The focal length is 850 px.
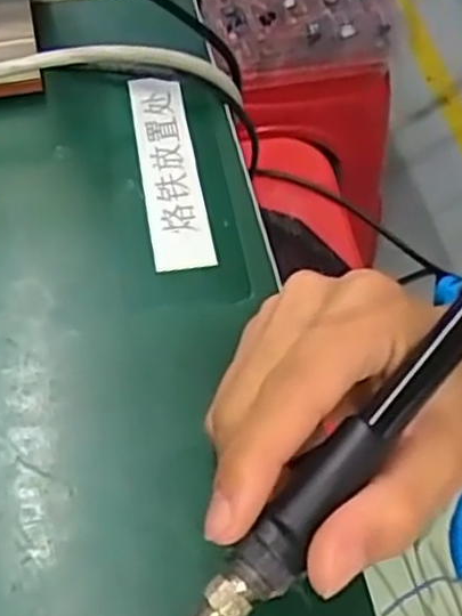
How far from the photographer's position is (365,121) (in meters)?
0.966

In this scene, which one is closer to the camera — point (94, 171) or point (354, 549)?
point (354, 549)

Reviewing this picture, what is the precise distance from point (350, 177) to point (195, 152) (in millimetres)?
657

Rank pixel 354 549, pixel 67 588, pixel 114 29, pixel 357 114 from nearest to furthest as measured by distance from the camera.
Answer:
pixel 354 549 → pixel 67 588 → pixel 114 29 → pixel 357 114

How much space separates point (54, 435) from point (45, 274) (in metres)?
0.073

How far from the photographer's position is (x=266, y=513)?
0.243 metres

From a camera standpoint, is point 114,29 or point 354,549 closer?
point 354,549

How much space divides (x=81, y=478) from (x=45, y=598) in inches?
1.59

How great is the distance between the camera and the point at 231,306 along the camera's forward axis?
0.346 meters

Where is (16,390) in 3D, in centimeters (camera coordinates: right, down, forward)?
(-8.2, 3.1, 32.1)

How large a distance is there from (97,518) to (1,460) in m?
0.041

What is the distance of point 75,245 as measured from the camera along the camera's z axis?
14.30 inches

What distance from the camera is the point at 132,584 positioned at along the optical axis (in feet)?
0.957

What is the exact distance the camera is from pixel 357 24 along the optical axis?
0.865 m

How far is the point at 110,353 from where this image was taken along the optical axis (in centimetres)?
33.3

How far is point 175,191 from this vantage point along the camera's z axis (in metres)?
0.377

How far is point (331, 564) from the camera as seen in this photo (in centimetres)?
23.6

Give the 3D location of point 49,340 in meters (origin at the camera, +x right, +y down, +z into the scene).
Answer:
(-0.072, 0.013, 0.331)

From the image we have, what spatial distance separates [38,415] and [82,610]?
7.0cm

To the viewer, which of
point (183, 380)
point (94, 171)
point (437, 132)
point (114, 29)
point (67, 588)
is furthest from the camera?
point (437, 132)

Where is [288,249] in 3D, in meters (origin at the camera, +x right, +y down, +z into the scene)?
(0.042, -0.045, 0.644)

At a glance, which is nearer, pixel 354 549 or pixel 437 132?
pixel 354 549
